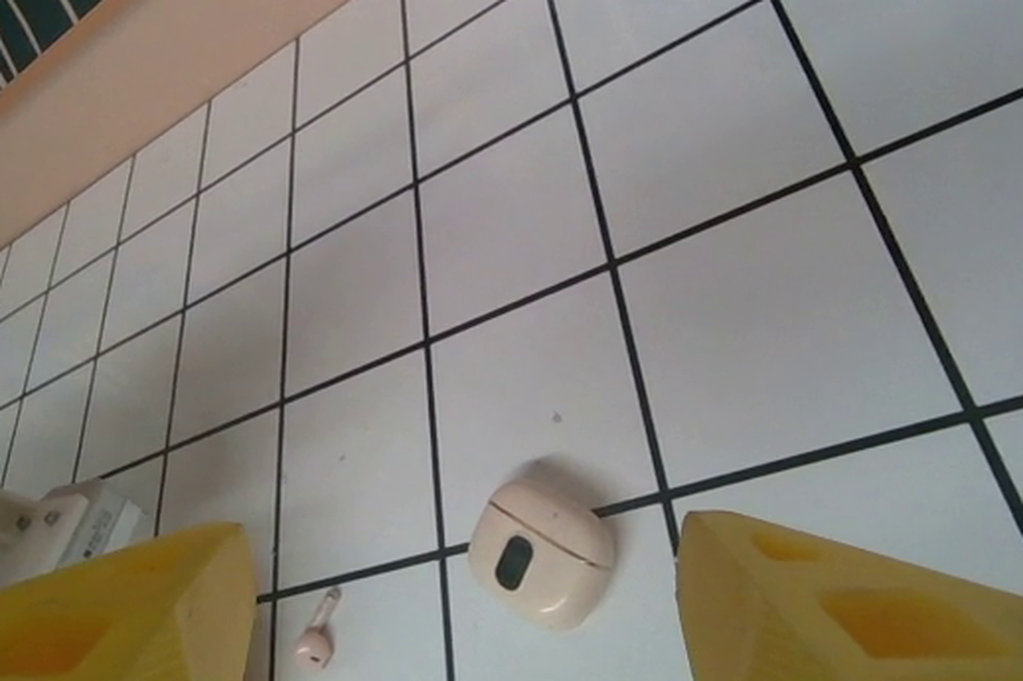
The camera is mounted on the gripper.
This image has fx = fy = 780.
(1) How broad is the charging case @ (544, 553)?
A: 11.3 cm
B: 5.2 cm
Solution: B: 5.2 cm
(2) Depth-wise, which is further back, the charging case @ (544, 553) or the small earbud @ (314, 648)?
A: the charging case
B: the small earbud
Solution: B: the small earbud
